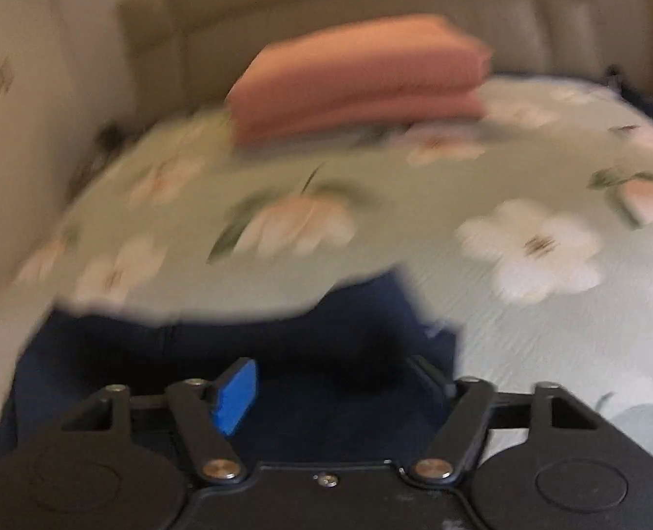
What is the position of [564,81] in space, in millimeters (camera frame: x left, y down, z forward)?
(-853, -672, 976)

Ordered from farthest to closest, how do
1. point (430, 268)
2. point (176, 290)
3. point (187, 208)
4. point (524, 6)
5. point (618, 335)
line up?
point (524, 6) > point (187, 208) > point (176, 290) > point (430, 268) > point (618, 335)

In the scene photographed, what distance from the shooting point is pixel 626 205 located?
17.25 inches

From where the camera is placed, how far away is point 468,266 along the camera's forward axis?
16.03 inches

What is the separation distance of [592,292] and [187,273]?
535 millimetres

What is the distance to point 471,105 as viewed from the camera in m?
0.731

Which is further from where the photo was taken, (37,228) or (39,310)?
(37,228)

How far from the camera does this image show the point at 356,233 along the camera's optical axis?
0.495 metres

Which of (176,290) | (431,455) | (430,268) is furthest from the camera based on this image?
(176,290)

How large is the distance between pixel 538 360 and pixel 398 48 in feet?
2.279

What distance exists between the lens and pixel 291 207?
582mm

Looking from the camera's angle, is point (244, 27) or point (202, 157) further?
point (244, 27)

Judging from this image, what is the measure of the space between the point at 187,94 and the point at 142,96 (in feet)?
0.790

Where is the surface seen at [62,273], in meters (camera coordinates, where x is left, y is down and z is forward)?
(0.535, 0.012, 0.594)

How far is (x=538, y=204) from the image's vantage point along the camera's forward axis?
0.474 meters

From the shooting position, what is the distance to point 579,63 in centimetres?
96.8

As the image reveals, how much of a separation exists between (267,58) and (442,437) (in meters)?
1.047

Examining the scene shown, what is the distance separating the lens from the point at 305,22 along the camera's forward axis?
107.5 cm

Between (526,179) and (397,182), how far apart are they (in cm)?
22.3

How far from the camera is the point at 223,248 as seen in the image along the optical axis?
20.89 inches

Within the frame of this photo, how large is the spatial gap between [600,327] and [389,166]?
17.62 inches

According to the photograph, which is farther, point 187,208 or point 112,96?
point 112,96

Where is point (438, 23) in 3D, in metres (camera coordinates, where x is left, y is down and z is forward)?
(-0.320, -0.698, 0.839)
